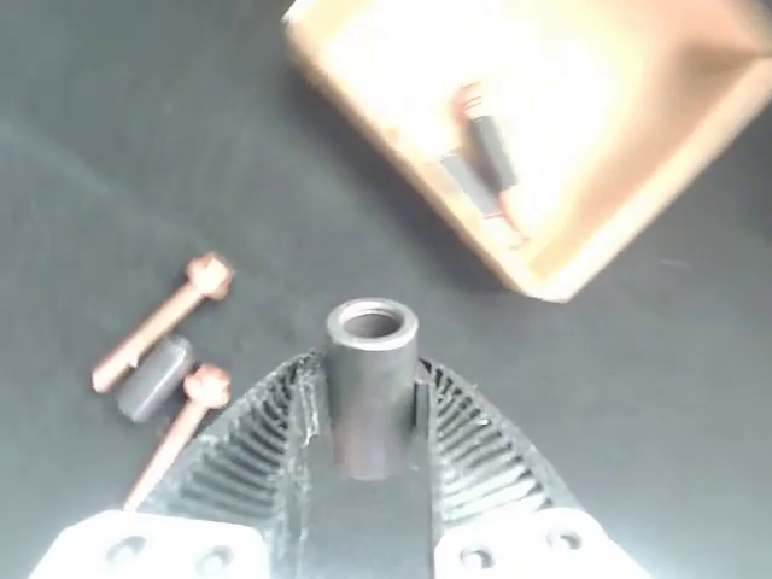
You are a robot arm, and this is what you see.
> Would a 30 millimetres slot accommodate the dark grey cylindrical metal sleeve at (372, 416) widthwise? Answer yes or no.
yes
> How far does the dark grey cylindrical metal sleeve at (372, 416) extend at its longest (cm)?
4.2 centimetres
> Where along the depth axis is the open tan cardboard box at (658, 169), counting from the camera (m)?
0.240 metres
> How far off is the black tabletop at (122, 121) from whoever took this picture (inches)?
9.9 inches
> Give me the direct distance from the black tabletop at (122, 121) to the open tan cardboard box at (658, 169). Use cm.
24.1 centimetres
